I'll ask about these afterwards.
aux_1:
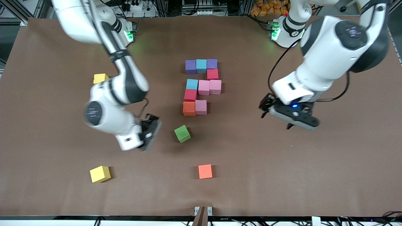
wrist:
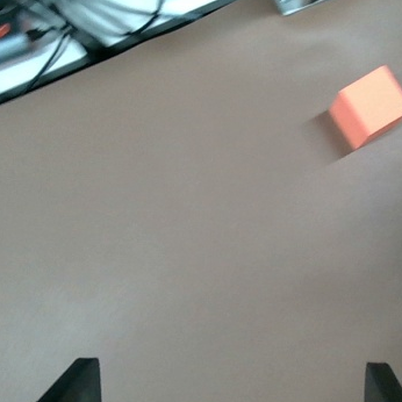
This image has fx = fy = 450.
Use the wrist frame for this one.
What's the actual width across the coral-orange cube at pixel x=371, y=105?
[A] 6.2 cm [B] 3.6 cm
A
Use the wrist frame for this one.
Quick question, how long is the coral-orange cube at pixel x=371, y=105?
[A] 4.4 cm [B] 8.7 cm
B
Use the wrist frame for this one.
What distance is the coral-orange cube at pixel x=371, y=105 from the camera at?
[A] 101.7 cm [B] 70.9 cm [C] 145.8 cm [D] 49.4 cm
D
